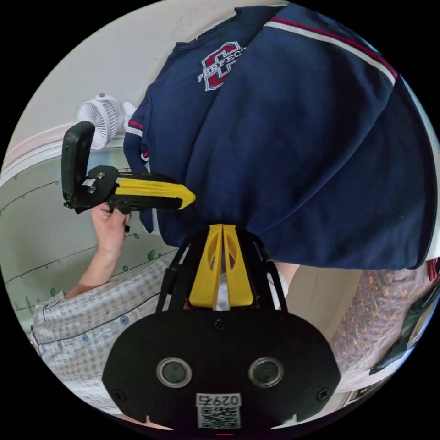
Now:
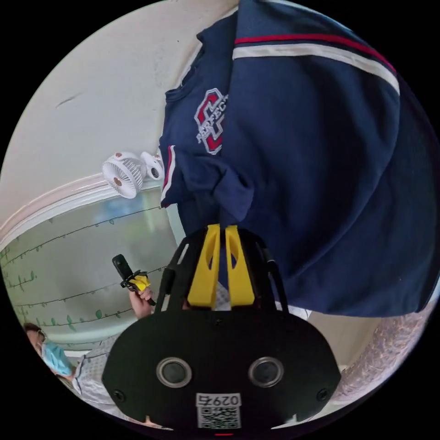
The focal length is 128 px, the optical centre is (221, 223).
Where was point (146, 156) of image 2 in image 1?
[128, 106]
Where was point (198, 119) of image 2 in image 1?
[205, 63]
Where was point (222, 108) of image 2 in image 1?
[237, 55]
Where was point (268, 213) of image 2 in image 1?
[276, 136]
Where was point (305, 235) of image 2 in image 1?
[317, 160]
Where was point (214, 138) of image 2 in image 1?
[219, 76]
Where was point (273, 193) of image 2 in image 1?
[283, 116]
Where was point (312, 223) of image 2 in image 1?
[326, 146]
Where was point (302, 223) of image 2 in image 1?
[314, 146]
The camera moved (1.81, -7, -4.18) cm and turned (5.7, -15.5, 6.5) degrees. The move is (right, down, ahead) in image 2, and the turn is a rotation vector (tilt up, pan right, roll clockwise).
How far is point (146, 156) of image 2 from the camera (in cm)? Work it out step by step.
Same point in image 1: (128, 106)
Lens distortion: too large to triangulate
Depth: about 39.0 cm
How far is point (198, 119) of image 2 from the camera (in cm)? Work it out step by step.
Same point in image 1: (205, 63)
Lens distortion: too large to triangulate
Depth: about 18.5 cm
